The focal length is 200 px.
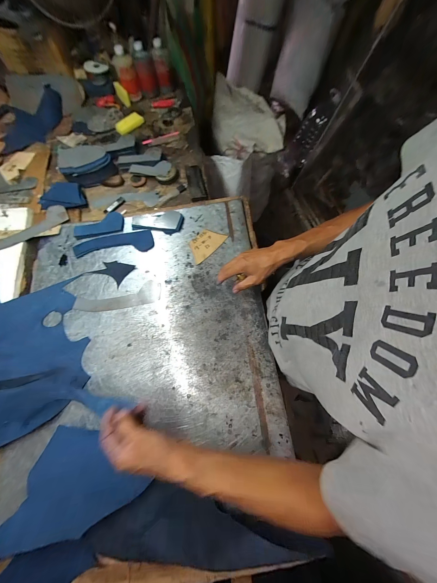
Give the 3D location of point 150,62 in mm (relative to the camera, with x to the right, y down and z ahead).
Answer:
(-262, -885, 789)

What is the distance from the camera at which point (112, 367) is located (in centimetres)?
49.7

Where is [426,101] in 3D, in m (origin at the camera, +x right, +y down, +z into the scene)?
(0.988, -0.900, 0.968)

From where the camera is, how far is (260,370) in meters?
0.49

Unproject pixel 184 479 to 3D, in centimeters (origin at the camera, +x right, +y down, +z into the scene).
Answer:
(-4.6, 25.2, 27.4)

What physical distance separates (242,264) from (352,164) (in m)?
1.59

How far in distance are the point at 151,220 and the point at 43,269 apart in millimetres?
341

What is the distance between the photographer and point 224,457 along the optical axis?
0.31 metres

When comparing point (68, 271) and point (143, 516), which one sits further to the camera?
point (68, 271)

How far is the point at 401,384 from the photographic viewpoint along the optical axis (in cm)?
17.6

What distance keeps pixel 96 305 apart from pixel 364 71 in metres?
1.71

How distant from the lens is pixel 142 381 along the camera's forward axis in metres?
0.49

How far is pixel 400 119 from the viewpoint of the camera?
104.6cm

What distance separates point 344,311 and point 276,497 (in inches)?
10.36

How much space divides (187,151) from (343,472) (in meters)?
0.97

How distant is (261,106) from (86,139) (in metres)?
0.88

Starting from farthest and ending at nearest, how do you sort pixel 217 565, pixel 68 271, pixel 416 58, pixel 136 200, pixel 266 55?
pixel 266 55 > pixel 416 58 > pixel 136 200 > pixel 68 271 > pixel 217 565

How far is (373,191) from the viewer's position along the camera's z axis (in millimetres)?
1292

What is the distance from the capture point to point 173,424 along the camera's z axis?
458mm

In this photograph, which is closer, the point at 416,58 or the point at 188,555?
the point at 188,555

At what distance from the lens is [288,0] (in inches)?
51.39

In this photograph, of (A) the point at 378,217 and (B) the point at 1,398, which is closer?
(A) the point at 378,217

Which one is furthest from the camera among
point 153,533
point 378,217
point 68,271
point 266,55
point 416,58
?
point 266,55
